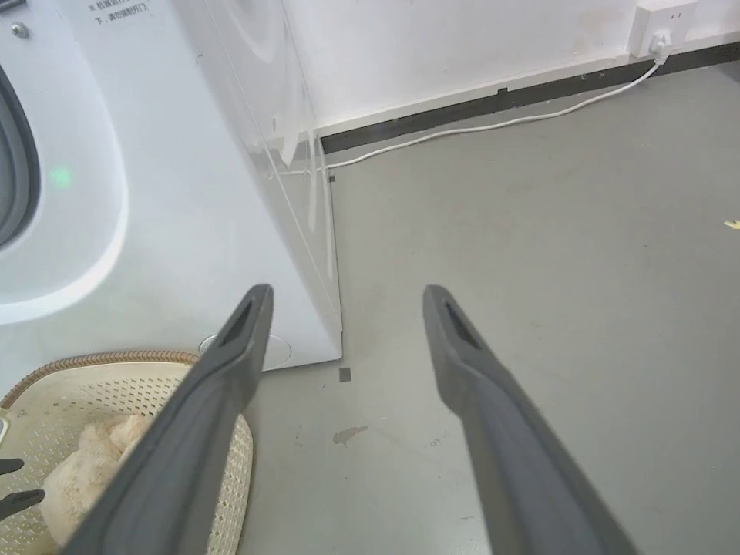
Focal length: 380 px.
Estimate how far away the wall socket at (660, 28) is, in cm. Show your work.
Real span ≈ 10.8 cm
Edges: (632, 28), (689, 28)
Apparent span = 689 - 632 = 57 px
Depth = focal length × real span / apparent span = 380 × 10.8 / 57 = 72.0 cm
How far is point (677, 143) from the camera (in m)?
0.642
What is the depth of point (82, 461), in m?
0.393
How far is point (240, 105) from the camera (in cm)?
27.1
